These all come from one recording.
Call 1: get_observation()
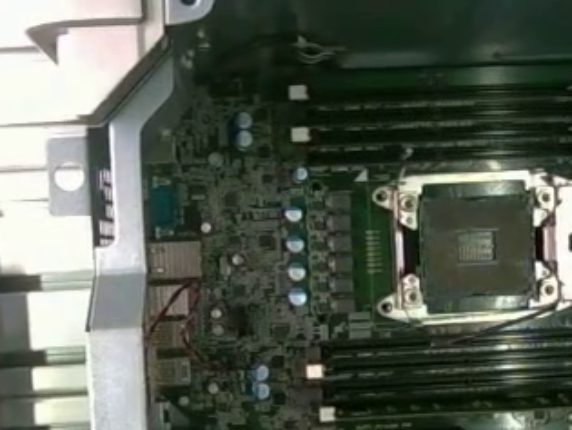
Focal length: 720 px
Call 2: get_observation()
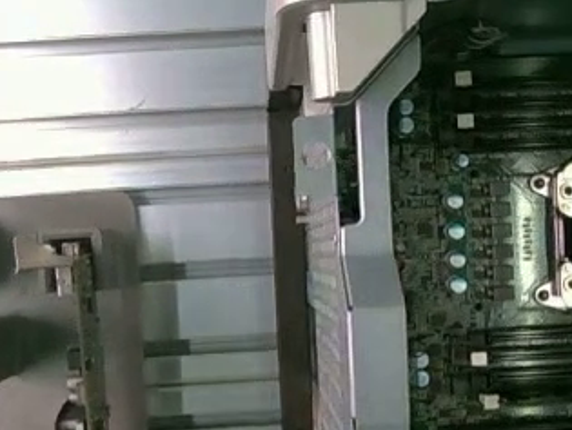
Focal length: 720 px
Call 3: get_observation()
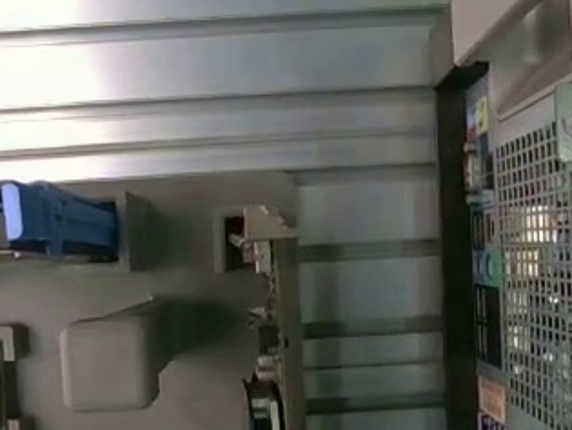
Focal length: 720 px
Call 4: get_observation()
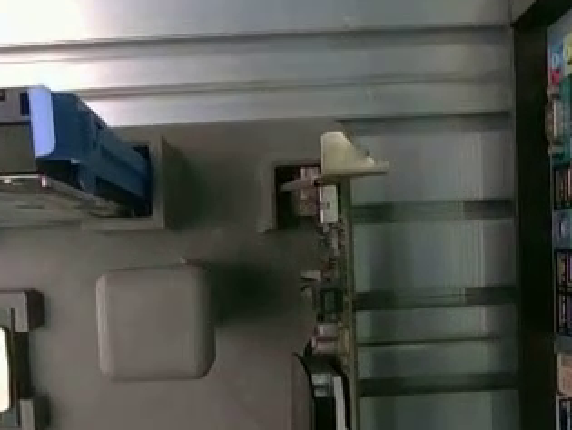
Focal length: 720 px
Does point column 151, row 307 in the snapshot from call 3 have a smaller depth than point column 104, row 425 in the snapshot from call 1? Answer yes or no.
no
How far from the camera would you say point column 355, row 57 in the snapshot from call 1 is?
345 mm
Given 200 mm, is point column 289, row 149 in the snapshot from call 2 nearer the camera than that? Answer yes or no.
no
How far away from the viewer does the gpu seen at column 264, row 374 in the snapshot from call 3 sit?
296 mm
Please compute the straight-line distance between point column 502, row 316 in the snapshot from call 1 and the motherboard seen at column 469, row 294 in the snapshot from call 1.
20 mm
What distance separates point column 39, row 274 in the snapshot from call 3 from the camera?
360 mm
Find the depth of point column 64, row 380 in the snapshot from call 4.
315 mm
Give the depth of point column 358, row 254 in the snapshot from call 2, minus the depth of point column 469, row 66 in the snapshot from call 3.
-101 mm
